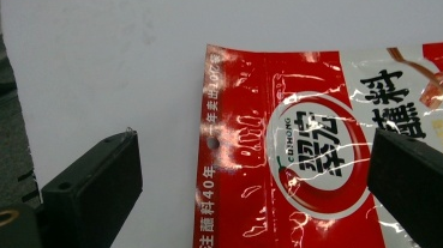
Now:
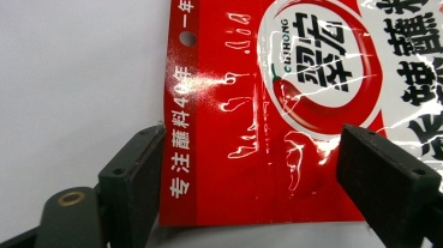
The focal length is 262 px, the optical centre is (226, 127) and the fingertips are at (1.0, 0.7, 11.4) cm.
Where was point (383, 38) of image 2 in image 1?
[371, 128]
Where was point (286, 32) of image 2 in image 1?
[289, 129]
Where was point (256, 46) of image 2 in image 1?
[265, 141]
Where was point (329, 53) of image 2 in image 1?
[325, 143]
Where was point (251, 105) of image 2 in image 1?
[261, 191]
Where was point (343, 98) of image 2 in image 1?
[338, 182]
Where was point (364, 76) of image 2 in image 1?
[355, 161]
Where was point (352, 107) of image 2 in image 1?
[345, 189]
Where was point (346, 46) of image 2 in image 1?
[339, 136]
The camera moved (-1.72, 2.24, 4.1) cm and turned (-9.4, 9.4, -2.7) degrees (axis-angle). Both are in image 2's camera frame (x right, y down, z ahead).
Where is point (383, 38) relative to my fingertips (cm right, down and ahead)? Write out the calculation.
Same point in image 1: (371, 128)
Lens distortion: small
Corrected for the turn = (371, 128) rotated by (9.4, -9.4, 2.7) degrees = (321, 92)
Disparity in x = 321 - 383 = -62 px
Pixels from centre = 321 - 226 = 95 px
Depth = (focal length * move right - pixels from centre * move ahead) / disparity = (262 * (-1.72) - 95 * 4.1) / (-62) = (-450.64 - 389.5) / (-62) = -840.14 / (-62) = 13.6 cm
Right of the camera = (x - centre x) * depth / focal length = (383 - 226) * 13.6 / 262 = 8.1 cm
Down from the camera = (y - centre y) * depth / focal length = (38 - 127) * 13.6 / 262 = -4.6 cm
Offset = (right, down, depth) - fingertips = (8.1, -4.6, 13.6) - (1.0, 0.7, 11.4) = (7.1, -5.3, 2.2) cm
Between the fingers? no
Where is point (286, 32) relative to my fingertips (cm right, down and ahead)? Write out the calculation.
Same point in image 1: (289, 129)
Lens distortion: small
Corrected for the turn = (289, 129) rotated by (9.4, -9.4, 2.7) degrees = (246, 88)
Disparity in y = 88 - 32 = 56 px
Pixels from centre = 88 - 127 = -39 px
Depth = (focal length * move down - pixels from centre * move ahead) / disparity = (262 * 2.24 - (-39) * 4.1) / 56 = (586.88 - (-159.9)) / 56 = 746.78 / 56 = 13.3 cm
Right of the camera = (x - centre x) * depth / focal length = (286 - 226) * 13.3 / 262 = 3.0 cm
Down from the camera = (y - centre y) * depth / focal length = (32 - 127) * 13.3 / 262 = -4.8 cm
Offset = (right, down, depth) - fingertips = (3.0, -4.8, 13.3) - (1.0, 0.7, 11.4) = (2.0, -5.5, 1.9) cm
Between the fingers? no
